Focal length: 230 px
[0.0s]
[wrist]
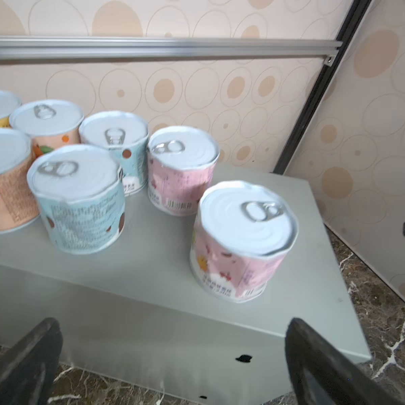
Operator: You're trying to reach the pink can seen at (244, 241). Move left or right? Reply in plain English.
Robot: Looks like right.
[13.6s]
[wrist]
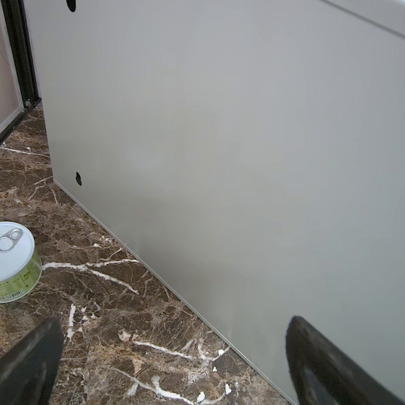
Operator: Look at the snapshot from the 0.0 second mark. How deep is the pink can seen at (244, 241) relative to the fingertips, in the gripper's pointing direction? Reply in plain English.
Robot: Around 2.6 inches forward.
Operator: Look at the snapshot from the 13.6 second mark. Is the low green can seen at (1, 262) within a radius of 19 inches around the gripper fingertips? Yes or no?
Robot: yes
